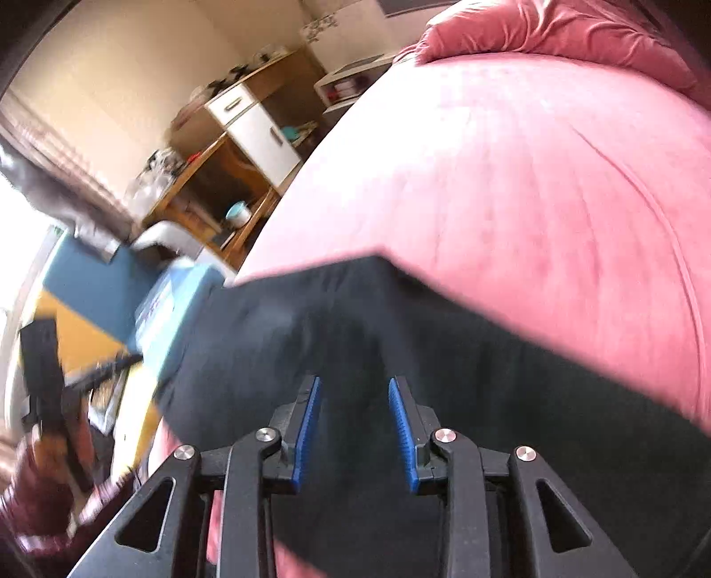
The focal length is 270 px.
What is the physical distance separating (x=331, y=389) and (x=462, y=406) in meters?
0.09

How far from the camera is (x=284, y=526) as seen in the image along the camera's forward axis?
149 millimetres

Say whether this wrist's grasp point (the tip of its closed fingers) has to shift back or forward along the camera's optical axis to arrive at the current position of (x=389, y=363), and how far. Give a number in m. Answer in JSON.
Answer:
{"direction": "forward", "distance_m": 0.050}

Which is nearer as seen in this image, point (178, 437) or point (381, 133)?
point (178, 437)

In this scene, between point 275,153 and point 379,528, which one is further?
point 275,153

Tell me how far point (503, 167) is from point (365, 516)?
34.0cm

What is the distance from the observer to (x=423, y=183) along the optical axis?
0.894ft

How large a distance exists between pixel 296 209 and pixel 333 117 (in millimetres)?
1351

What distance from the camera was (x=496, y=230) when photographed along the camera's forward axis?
0.667ft

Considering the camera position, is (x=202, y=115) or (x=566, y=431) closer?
(x=566, y=431)

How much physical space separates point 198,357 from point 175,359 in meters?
0.51

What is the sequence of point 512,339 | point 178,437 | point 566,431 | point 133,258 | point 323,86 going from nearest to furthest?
point 566,431
point 512,339
point 178,437
point 133,258
point 323,86

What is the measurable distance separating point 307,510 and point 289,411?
120mm

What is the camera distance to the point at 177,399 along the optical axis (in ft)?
0.84

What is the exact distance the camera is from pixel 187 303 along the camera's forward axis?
2.278 feet

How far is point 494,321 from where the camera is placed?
0.17 meters

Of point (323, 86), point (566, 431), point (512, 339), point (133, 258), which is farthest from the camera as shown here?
point (323, 86)

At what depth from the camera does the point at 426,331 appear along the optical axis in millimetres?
181

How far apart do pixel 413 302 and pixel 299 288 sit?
0.356ft

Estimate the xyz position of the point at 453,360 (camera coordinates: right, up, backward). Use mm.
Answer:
(63, -32, -163)

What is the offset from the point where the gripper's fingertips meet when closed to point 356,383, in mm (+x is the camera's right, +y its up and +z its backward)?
(0, -14, -53)

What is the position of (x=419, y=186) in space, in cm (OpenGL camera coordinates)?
(7.2, 13.7, -27.4)

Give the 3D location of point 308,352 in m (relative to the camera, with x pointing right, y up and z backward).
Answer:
(-0.036, -0.033, -0.211)

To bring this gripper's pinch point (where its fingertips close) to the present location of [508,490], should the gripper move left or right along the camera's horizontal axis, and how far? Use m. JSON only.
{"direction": "right", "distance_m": 0.044}

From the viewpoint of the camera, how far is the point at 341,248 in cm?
27.7

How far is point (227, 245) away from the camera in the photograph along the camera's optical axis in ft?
3.76

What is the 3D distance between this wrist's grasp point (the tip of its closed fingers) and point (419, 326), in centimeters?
7.4
